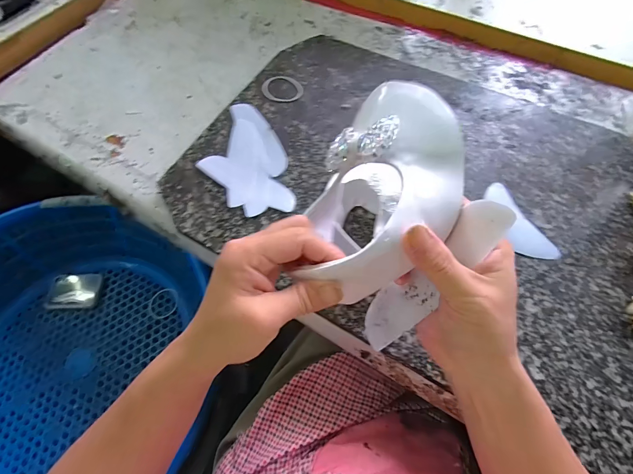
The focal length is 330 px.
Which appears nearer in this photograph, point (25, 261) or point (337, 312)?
point (337, 312)

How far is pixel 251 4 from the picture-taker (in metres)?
0.581

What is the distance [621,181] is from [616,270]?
119mm

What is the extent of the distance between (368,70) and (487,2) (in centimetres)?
25.5

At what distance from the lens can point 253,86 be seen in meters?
0.476

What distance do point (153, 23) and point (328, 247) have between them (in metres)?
0.613

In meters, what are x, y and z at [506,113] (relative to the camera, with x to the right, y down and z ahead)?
(0.249, -0.162, 0.428)

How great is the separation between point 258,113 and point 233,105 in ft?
0.132

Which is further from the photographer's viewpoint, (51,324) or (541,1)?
(51,324)

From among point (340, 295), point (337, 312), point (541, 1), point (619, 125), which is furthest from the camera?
point (541, 1)

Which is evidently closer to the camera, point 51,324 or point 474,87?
point 474,87

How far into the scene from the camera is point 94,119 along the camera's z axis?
482 millimetres

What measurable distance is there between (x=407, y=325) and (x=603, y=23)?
2.008 ft

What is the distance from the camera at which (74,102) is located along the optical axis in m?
0.493

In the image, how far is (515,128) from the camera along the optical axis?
41.9 centimetres

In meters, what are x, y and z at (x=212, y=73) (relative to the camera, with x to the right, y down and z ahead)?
(-0.165, -0.258, 0.515)

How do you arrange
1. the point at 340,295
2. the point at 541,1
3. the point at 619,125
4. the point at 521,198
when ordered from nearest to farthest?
1. the point at 340,295
2. the point at 521,198
3. the point at 619,125
4. the point at 541,1

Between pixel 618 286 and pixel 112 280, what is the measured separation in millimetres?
762

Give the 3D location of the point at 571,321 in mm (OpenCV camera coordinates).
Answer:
(248, 82, 317)

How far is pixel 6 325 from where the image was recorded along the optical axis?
594 millimetres

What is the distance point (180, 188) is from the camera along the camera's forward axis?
15.81 inches

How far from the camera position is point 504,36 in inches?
20.28

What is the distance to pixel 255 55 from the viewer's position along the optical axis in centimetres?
52.9
